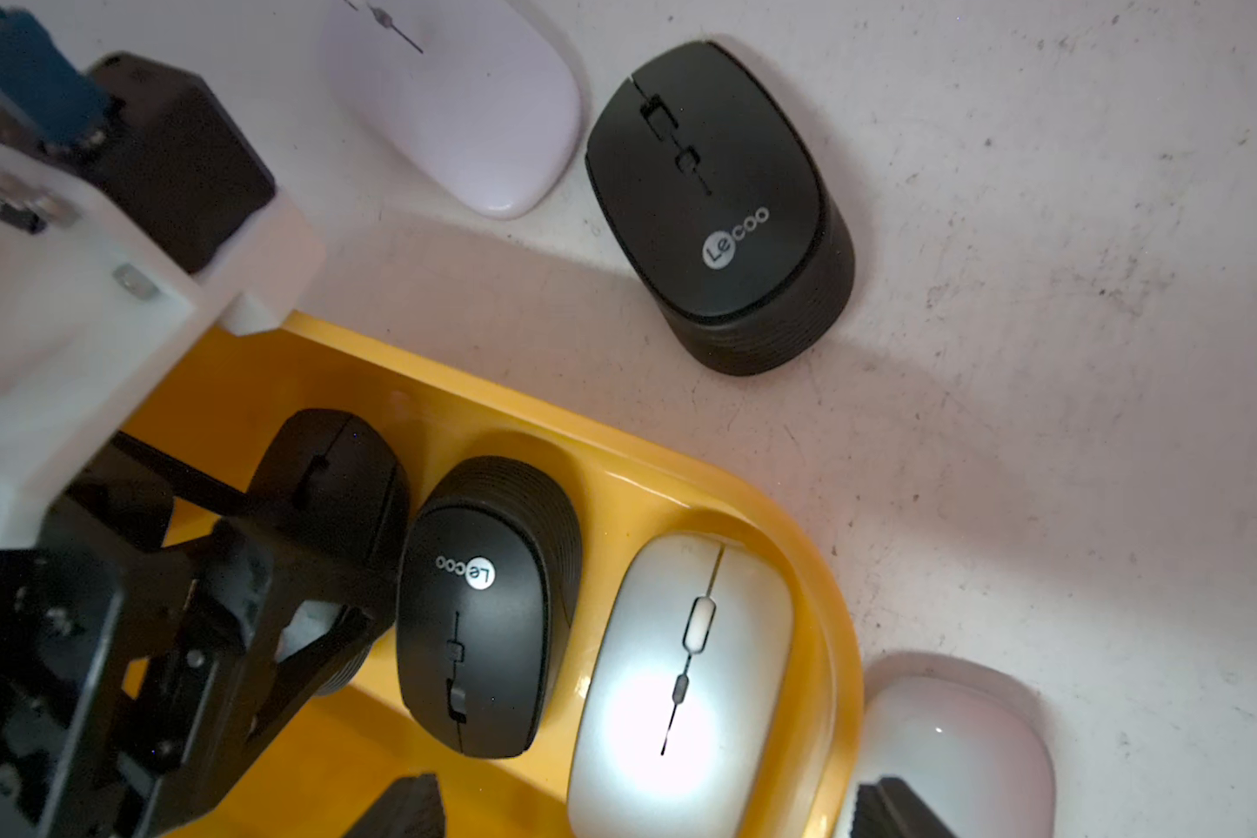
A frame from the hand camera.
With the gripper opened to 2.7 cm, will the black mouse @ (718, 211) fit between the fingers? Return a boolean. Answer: False
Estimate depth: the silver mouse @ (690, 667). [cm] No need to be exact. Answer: 18 cm.
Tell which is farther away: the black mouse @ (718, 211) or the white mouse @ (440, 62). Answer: The white mouse.
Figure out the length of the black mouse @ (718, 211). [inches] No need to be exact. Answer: 4 in.
